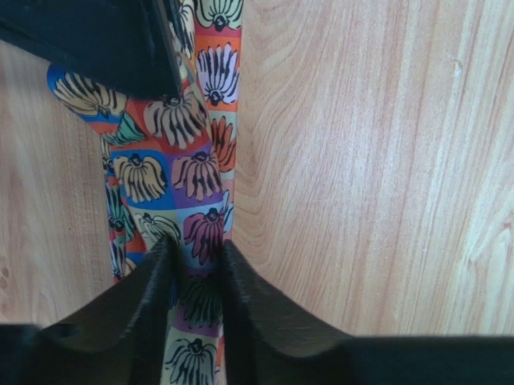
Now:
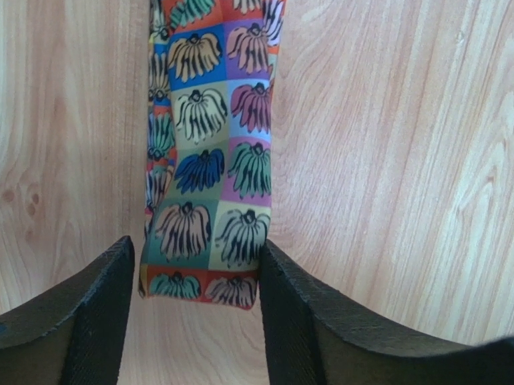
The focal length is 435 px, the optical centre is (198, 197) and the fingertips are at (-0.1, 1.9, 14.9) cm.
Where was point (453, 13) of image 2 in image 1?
[446, 40]
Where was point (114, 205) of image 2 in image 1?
[84, 274]
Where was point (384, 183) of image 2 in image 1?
[378, 238]
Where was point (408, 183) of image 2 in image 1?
[407, 235]
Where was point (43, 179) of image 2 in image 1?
[10, 253]
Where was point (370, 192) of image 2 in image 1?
[362, 248]
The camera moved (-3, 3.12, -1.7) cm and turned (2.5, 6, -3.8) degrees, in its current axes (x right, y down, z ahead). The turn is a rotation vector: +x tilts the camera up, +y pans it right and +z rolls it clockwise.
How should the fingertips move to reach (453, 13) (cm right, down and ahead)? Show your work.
Same point in image 1: (446, 40)
Lens distortion: small
Without the rotation = (446, 40) rotated by (-2.5, -6, 3.8) degrees = (394, 83)
Disparity in y = 83 - 13 = 70 px
Pixels from centre = 83 - 197 = -114 px
Depth = (focal length · move down - pixels from centre · move ahead) / disparity = (435 · 3.12 - (-114) · (-1.7)) / 70 = (1357.2 - 193.8) / 70 = 1163.4 / 70 = 16.6 cm
Right of the camera = (x - centre x) · depth / focal length = (453 - 198) · 16.6 / 435 = 9.7 cm
Down from the camera = (y - centre y) · depth / focal length = (13 - 197) · 16.6 / 435 = -7.0 cm
From the fingertips = (right, down, depth) - fingertips = (9.7, -7.0, 16.6) - (-0.1, 1.9, 14.9) = (9.8, -8.9, 1.7) cm
Between the fingers? no
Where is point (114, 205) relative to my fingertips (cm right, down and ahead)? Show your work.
Same point in image 1: (84, 274)
Lens distortion: small
Without the rotation = (84, 274) rotated by (-2.5, -6, 3.8) degrees = (27, 287)
Disparity in x = 27 - 114 = -87 px
Pixels from centre = 27 - 198 = -171 px
Depth = (focal length · move right - pixels from centre · move ahead) / disparity = (435 · (-3) - (-171) · (-1.7)) / (-87) = (-1305 - 290.7) / (-87) = -1595.7 / (-87) = 18.3 cm
Right of the camera = (x - centre x) · depth / focal length = (114 - 198) · 18.3 / 435 = -3.5 cm
Down from the camera = (y - centre y) · depth / focal length = (205 - 197) · 18.3 / 435 = 0.3 cm
From the fingertips = (right, down, depth) - fingertips = (-3.5, 0.3, 18.3) - (-0.1, 1.9, 14.9) = (-3.4, -1.6, 3.4) cm
Between the fingers? no
